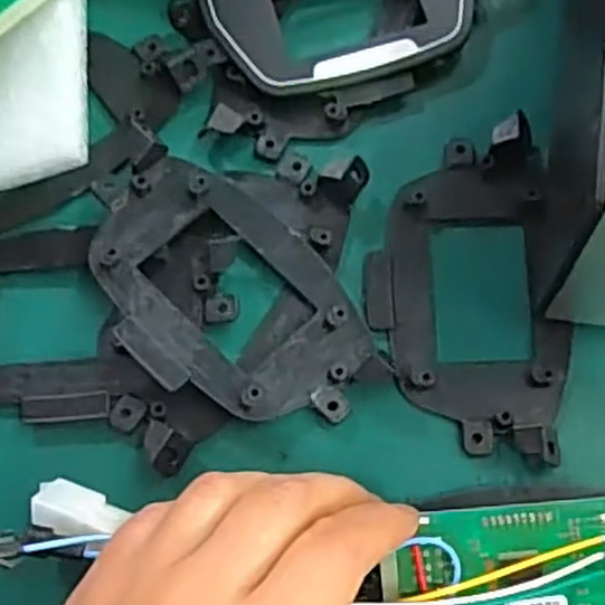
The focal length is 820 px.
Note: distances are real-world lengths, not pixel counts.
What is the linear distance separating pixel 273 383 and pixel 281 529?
0.242ft

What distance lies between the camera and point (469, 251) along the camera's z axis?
0.976 ft

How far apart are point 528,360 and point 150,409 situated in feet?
0.42

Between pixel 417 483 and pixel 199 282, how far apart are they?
0.10 metres

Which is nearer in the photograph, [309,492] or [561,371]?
[309,492]

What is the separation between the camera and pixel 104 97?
32.7 cm

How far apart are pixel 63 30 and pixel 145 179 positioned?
5.8 cm

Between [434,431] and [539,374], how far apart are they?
4.0cm

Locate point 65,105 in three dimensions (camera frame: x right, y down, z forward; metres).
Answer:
(-0.080, -0.065, 0.295)

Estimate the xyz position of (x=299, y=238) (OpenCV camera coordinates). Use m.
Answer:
(-0.001, -0.022, 0.297)

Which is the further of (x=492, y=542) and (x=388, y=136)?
(x=388, y=136)

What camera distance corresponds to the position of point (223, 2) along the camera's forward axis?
0.33 metres

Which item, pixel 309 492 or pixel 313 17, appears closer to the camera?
pixel 309 492

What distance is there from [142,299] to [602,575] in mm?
174

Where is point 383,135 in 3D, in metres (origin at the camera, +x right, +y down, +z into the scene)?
(0.031, -0.061, 0.317)

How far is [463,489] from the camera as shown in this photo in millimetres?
263

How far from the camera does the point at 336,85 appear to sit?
1.055 feet

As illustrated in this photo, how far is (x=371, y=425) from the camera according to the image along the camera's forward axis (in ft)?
0.90

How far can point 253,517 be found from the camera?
213 mm

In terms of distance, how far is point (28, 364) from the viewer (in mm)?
287

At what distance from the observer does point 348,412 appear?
275 mm

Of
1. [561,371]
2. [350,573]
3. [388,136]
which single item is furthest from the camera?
[388,136]

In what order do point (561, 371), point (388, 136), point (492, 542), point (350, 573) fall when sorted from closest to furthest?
1. point (350, 573)
2. point (492, 542)
3. point (561, 371)
4. point (388, 136)
